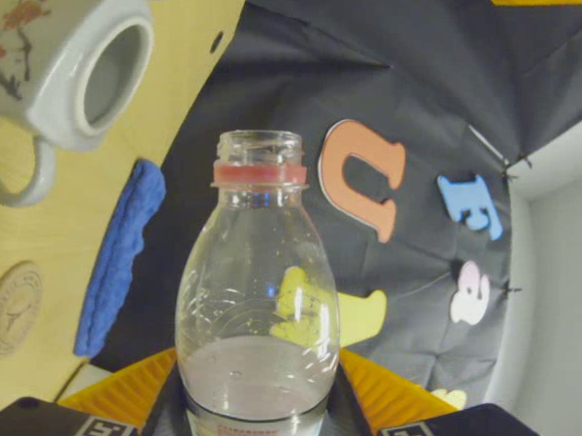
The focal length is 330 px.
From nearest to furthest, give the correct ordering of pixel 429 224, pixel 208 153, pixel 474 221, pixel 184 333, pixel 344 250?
pixel 184 333
pixel 208 153
pixel 344 250
pixel 429 224
pixel 474 221

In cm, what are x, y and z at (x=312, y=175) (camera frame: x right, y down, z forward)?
(5.4, -11.7, 78.1)

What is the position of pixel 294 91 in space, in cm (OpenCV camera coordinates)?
(1.5, -38.9, 81.2)

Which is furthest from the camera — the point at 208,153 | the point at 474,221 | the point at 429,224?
the point at 474,221

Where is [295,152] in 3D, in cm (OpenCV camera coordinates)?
(0.2, -2.6, 11.2)

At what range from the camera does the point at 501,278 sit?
3.683 ft

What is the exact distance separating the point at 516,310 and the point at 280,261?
2560 mm

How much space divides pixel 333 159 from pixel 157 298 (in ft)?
1.876

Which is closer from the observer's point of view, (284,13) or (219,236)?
(219,236)

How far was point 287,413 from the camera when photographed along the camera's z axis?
9.5 cm

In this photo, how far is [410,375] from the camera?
0.789 meters

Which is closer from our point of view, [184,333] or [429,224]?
[184,333]

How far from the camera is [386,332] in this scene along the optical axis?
782mm

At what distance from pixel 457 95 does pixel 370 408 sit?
4.206 ft

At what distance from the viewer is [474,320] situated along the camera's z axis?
0.975 metres

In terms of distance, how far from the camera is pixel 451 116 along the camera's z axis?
3.637 feet

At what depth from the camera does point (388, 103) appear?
3.137 ft

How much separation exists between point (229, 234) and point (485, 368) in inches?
52.55

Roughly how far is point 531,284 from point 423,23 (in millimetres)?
2419

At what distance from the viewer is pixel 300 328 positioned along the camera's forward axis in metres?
0.099

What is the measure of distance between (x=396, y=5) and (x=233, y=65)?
55.1cm

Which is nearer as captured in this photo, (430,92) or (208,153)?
(208,153)

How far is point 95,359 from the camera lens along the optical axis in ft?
1.664
